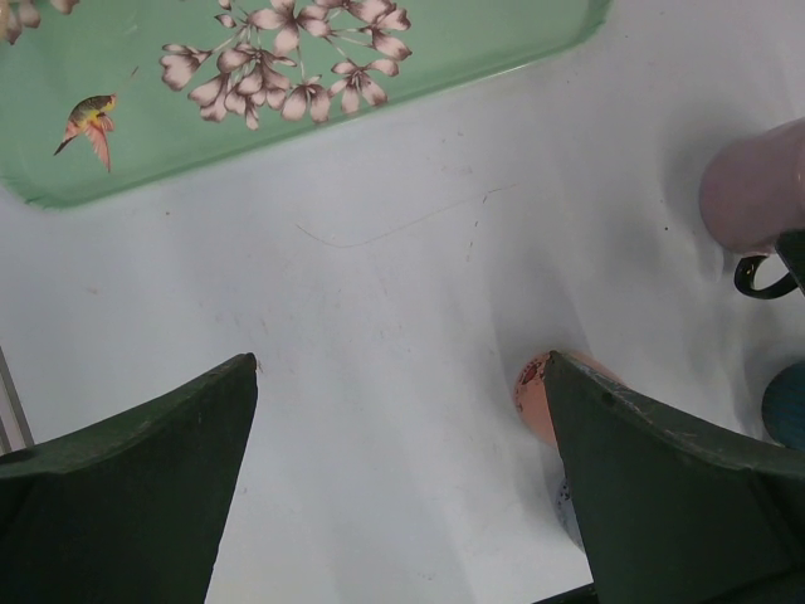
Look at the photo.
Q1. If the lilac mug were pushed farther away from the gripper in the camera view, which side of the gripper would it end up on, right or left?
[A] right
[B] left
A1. [A] right

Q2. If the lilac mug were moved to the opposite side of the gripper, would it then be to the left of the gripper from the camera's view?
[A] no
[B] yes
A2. [B] yes

